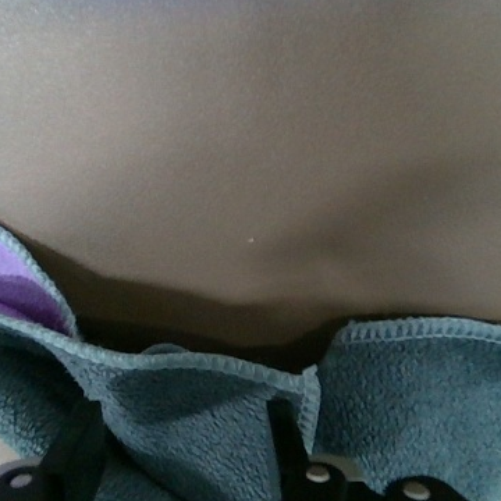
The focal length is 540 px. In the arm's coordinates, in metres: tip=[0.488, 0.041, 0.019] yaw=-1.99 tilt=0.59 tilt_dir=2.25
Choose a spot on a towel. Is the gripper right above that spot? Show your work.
Towel: at (189, 427)
Where the gripper would land: (189, 413)
Error right in the picture ≈ 0.001 m
Error up in the picture ≈ -0.005 m
Picture right, in the arm's axes = (cos(yaw), sin(yaw)) = (cos(-1.99), sin(-1.99)) = (-0.407, -0.913)
Picture up, in the arm's axes = (-sin(yaw), cos(yaw)) = (0.913, -0.407)
Move = error right × picture right + error up × picture up = 0.001 × (-0.407, -0.913) + (-0.005) × (0.913, -0.407) = (-0.005, 0.001) m
Goal = tip + move = (0.488, 0.041) + (-0.005, 0.001) = (0.483, 0.042) m
Distance to move = √((-0.005)² + 0.001²) = 0.005 m
Lined up (within 0.02 m)? 0.005 < 0.02, so yes
